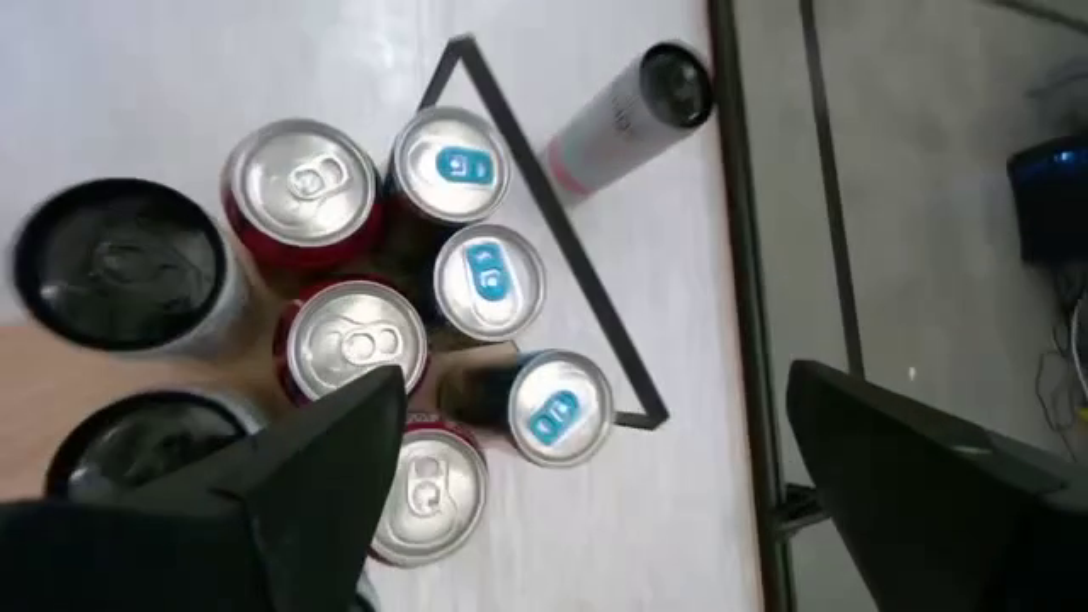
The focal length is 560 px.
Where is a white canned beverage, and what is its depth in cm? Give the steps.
Location: (651, 107)
Edges: (604, 91), (649, 159)
Apparent size = √((649 − 604)² + (159 − 91)²) = 82 px
True size ≈ 5.0 cm
Depth = focal length × true size ÷ apparent size = 560 × 5.0 ÷ 82 = 34.1 cm
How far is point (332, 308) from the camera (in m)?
0.223
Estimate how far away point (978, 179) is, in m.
2.213
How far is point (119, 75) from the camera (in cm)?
34.7
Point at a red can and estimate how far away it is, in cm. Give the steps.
Location: (300, 172)
Edges: (223, 197), (376, 191)
Apparent size = √((376 − 223)² + (197 − 191)²) = 153 px
True size ≈ 5.8 cm
Depth = focal length × true size ÷ apparent size = 560 × 5.8 ÷ 153 = 21.2 cm
